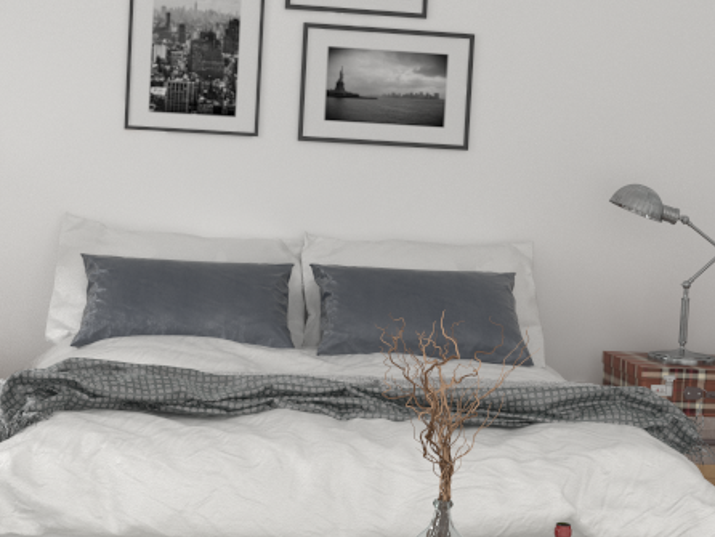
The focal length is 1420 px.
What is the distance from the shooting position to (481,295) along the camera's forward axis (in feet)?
18.0

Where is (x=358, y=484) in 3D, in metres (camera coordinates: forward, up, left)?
(3.67, -0.56, 0.00)

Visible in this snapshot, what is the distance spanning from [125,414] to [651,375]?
2.32 meters

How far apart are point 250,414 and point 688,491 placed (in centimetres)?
123

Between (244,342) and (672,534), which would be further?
(244,342)

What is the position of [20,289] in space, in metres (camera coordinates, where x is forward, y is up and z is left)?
(5.81, -0.08, 1.38)

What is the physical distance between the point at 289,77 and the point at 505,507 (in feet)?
8.91

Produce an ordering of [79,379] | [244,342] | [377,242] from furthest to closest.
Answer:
[377,242] > [244,342] > [79,379]

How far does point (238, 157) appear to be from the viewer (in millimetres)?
5884

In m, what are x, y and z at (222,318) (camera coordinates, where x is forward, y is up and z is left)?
(5.24, -0.18, 0.50)

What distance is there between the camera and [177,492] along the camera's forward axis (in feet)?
11.8

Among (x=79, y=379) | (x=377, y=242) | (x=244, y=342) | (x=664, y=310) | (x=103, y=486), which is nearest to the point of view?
(x=103, y=486)

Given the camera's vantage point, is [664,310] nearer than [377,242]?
No

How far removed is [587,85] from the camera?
6052mm

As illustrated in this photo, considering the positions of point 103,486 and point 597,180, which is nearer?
point 103,486

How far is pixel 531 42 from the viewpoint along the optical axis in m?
6.01

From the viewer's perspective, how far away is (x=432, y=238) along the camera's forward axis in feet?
19.7

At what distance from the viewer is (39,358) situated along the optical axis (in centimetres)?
558

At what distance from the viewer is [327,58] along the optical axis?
5.90 m

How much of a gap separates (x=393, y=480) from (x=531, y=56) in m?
2.81

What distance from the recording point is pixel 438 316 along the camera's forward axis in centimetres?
536

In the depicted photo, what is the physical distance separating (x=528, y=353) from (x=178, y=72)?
1.83 metres

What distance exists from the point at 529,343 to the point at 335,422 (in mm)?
1813
